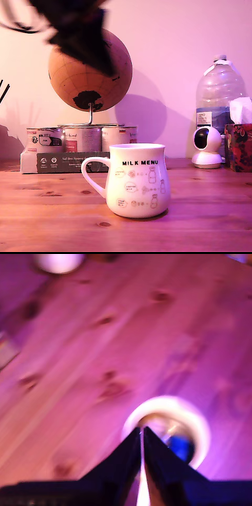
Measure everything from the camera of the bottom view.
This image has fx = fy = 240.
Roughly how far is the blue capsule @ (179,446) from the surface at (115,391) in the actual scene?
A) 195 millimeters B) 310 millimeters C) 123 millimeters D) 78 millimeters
C
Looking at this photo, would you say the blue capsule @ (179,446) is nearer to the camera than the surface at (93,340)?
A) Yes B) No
A
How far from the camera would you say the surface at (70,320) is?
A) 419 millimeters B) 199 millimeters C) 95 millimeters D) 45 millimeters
A
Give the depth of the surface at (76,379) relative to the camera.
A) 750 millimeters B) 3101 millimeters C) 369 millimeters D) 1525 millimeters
C
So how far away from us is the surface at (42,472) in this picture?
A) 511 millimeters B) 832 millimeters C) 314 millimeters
C
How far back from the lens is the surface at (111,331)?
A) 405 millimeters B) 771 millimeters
A
